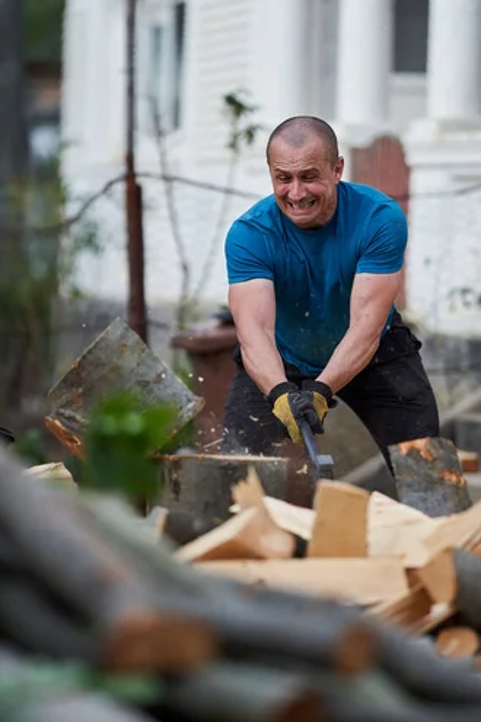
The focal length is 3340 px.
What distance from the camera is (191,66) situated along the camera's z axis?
28.8m

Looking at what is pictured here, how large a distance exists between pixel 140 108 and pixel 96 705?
88.5 feet

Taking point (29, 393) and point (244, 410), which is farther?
point (29, 393)

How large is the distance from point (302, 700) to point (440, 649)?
1.76 m

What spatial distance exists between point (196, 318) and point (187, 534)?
1698 centimetres

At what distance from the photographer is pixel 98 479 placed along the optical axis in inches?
223

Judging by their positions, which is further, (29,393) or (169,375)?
(29,393)

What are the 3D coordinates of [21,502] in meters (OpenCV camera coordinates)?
(-0.30, 0.19, 4.51)

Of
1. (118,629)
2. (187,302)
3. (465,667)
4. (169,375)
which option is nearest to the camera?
(118,629)

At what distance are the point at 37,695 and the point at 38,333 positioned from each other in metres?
21.5

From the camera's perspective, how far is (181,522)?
6.68 metres

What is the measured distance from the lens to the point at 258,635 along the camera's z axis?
173 inches

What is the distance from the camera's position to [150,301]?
28.1 metres

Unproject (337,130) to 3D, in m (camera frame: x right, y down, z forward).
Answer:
(0.72, -1.72, 24.97)

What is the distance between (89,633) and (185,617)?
16 centimetres

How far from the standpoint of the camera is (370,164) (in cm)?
2520

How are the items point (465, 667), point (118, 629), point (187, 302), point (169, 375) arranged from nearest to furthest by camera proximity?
point (118, 629), point (465, 667), point (169, 375), point (187, 302)

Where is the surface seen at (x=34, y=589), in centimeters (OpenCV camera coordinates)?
(-28, 31, 457)

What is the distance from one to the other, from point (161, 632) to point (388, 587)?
2.02m

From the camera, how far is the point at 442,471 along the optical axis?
9207 millimetres

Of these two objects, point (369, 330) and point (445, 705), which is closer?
point (445, 705)

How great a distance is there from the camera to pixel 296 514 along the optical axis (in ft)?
23.0

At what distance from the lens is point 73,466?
939cm
